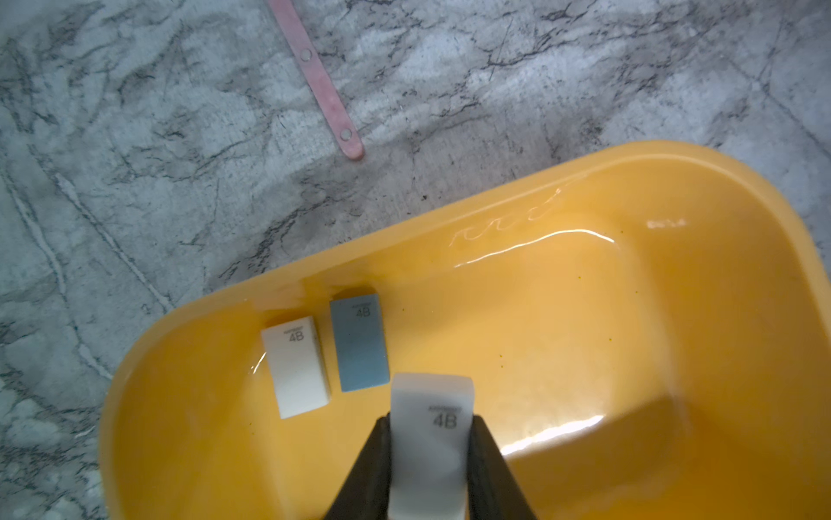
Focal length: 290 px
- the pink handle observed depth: 15 centimetres
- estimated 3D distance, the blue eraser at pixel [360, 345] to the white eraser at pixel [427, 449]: 8 centimetres
